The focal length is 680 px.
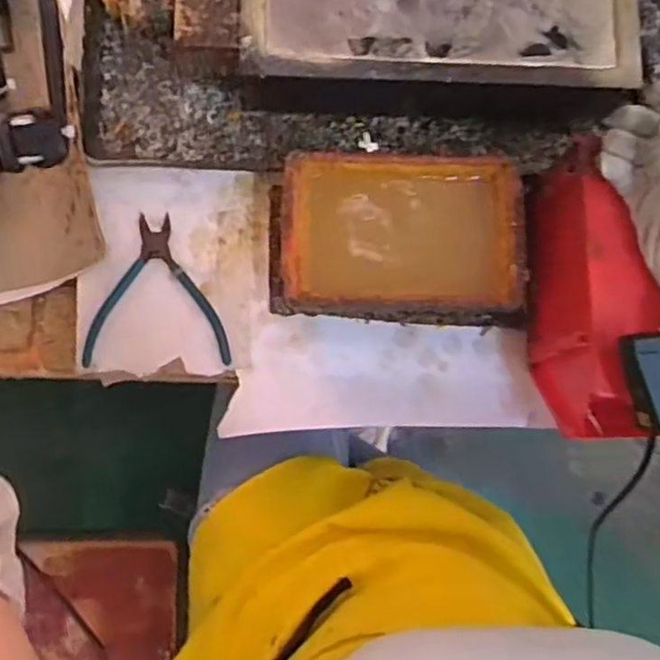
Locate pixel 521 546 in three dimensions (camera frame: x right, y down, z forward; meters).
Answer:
(0.176, 0.199, 0.623)

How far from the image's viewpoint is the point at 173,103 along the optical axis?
2.095ft

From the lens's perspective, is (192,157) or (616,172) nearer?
(616,172)

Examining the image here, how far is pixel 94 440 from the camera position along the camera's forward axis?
1.447 m

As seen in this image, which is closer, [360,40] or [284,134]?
[360,40]

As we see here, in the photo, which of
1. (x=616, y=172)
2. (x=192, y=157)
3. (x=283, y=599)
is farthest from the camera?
(x=192, y=157)

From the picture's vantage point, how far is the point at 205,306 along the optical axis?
0.615 meters

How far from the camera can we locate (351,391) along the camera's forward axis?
2.013ft

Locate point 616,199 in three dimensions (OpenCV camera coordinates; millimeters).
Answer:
(224, -102, 531)

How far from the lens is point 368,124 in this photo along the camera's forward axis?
0.645 m

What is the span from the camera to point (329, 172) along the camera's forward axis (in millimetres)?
573

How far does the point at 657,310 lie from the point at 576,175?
4.84 inches

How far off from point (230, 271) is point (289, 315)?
0.068m

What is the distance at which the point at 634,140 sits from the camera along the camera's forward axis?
0.489m

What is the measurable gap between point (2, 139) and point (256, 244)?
0.733 feet

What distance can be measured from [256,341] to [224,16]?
281 millimetres

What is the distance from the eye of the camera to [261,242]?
62.8 centimetres

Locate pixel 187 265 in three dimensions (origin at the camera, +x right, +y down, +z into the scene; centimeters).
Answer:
(-13.0, -5.9, 61.9)

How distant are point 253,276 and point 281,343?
67mm

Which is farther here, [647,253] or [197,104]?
[197,104]

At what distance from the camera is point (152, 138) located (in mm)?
633

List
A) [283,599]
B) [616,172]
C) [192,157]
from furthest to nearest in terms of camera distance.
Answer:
[192,157] > [283,599] > [616,172]

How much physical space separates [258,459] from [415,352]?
0.623ft
